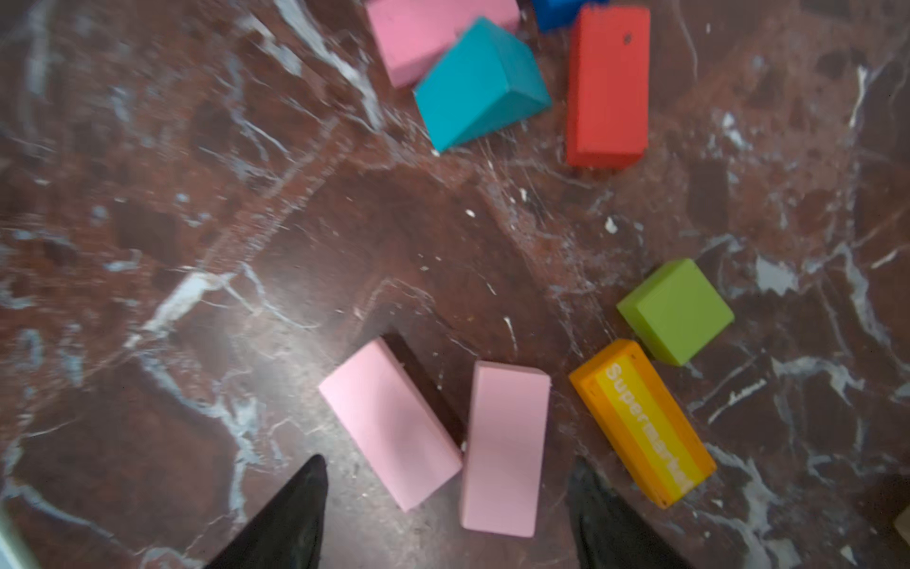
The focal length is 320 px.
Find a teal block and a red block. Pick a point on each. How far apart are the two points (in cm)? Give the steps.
Teal block: at (481, 89), depth ≈ 12.7 cm
Red block: at (611, 32), depth ≈ 13.7 cm
Gap in the image plane ≈ 6.4 cm
Depth gap = 13.7 − 12.7 = 1.0 cm
Straight-line distance = √(gap in the image plane² + depth gap²) = √(6.4² + 1.0²) = 6.5 cm
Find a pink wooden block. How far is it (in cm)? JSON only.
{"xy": [418, 28], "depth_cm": 13.6}
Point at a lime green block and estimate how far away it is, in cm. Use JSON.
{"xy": [674, 311], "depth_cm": 13.2}
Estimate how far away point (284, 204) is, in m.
0.15
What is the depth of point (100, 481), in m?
0.14
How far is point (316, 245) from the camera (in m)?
0.15
